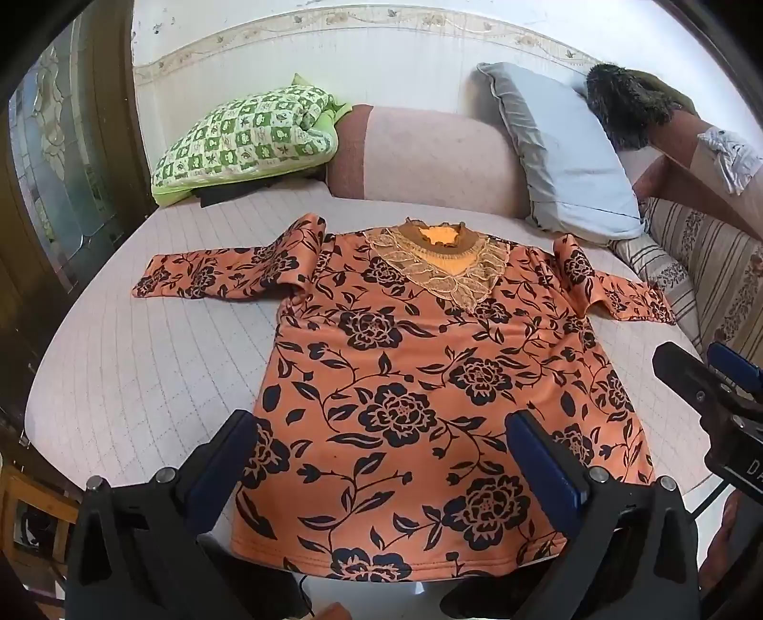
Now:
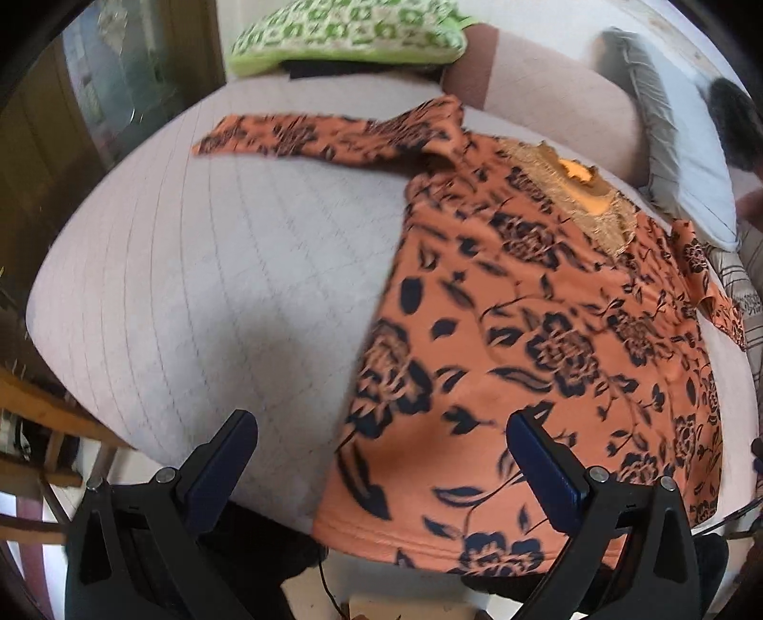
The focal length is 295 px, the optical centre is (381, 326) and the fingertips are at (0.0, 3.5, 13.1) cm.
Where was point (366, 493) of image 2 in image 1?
[256, 522]
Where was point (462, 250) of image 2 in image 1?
[312, 354]
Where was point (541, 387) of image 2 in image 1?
[372, 443]
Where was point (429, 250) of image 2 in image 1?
[286, 362]
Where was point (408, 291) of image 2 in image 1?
[269, 396]
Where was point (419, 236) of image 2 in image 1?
[279, 352]
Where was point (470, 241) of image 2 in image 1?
[320, 344]
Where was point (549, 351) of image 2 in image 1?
[381, 415]
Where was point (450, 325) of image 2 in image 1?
[300, 412]
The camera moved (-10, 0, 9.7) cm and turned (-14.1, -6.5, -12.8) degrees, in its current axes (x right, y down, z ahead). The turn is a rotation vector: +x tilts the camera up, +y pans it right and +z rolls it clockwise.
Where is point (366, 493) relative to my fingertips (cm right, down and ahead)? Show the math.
Same point in image 1: (256, 522)
Lens distortion: too large to triangulate
Estimated depth: about 13.8 cm
Right of the camera: about -0.8 cm
Down from the camera: about 8.8 cm
From the fingertips = (right, down, depth) - fingertips = (-0.8, 8.8, 13.8) - (0.0, 3.5, 13.1) = (-0.8, 5.3, 0.7) cm
Between the fingers? no
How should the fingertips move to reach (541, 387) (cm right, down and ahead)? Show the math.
Same point in image 1: (372, 443)
Lens distortion: too large to triangulate
Estimated depth: about 17.5 cm
Right of the camera: about 10.8 cm
Down from the camera: about 4.2 cm
From the fingertips = (right, down, depth) - fingertips = (10.8, 4.2, 17.5) - (0.0, 3.5, 13.1) = (10.8, 0.7, 4.4) cm
Between the fingers? no
